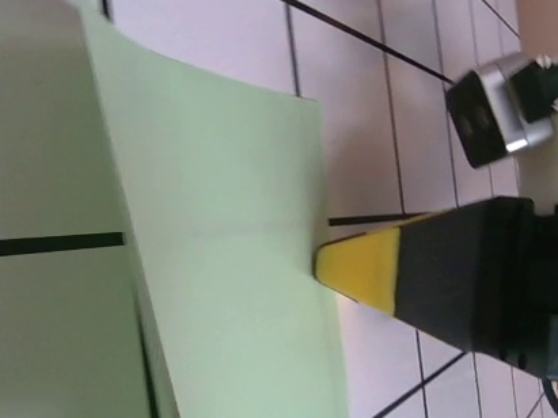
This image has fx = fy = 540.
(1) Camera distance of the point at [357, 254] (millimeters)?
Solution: 221 mm
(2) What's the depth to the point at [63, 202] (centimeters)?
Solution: 14.1 cm
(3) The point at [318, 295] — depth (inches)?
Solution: 9.2 in
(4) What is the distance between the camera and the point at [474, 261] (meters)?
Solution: 0.206 m
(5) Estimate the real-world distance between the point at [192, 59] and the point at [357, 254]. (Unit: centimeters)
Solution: 9.9 cm
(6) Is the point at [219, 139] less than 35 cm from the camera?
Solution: Yep
